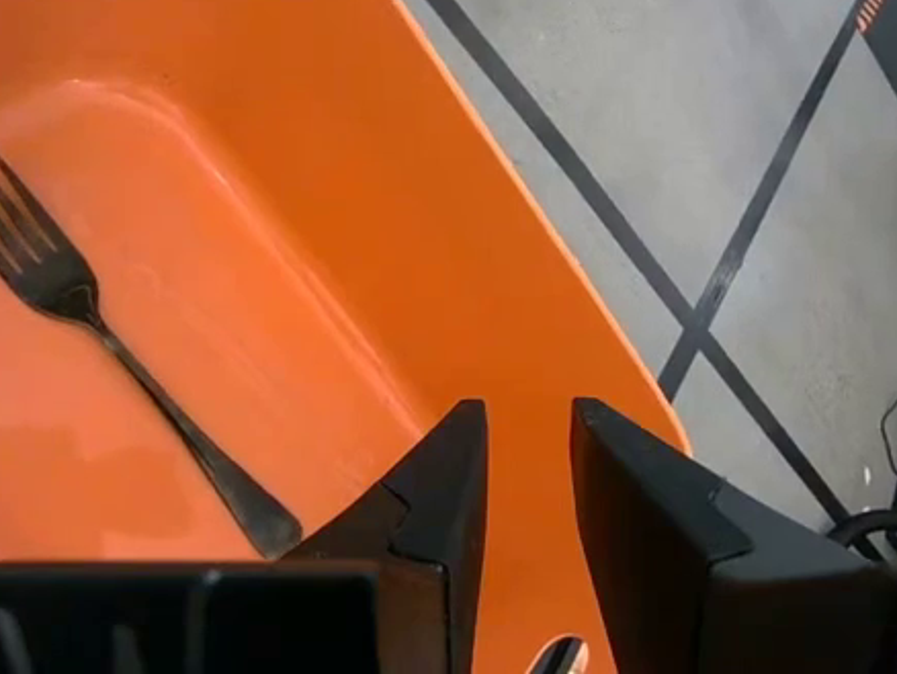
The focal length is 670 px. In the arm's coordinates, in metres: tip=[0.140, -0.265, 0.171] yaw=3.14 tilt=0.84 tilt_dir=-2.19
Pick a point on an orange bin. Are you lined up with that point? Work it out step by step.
Orange bin: at (435, 181)
Where the gripper would land if lowered straight down: (244, 470)
Offset right in the image ≈ 0.026 m
Offset up in the image ≈ 0.087 m
Image right, in the arm's axes = (cos(yaw), sin(yaw)) = (cos(3.14), sin(3.14)) = (-1.000, 0.002)
Image up, in the arm's axes = (-sin(yaw), cos(yaw)) = (-0.002, -1.000)
Move = offset right × image right + offset up × image up = 0.026 × (-1.000, 0.002) + 0.087 × (-0.002, -1.000) = (-0.026, -0.087) m
New position = tip + move = (0.140, -0.265) + (-0.026, -0.087) = (0.114, -0.352) m
Length of the move = √((-0.026)² + (-0.087)²) = 0.091 m
Lined up (within 0.02 m)? 0.091 ≥ 0.02, so no
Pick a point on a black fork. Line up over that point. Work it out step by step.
Black fork: at (109, 347)
Where the gripper would land if lowered straight down: (244, 470)
Offset right in the image ≈ -0.053 m
Offset up in the image ≈ 0.041 m
Image right, in the arm's axes = (cos(yaw), sin(yaw)) = (cos(3.14), sin(3.14)) = (-1.000, 0.002)
Image up, in the arm's axes = (-sin(yaw), cos(yaw)) = (-0.002, -1.000)
Move = offset right × image right + offset up × image up = -0.053 × (-1.000, 0.002) + 0.041 × (-0.002, -1.000) = (0.053, -0.041) m
New position = tip + move = (0.140, -0.265) + (0.053, -0.041) = (0.193, -0.306) m
Length of the move = √(0.053² + (-0.041)²) = 0.067 m
Lined up already (within 0.02 m)? 0.067 ≥ 0.02, so no
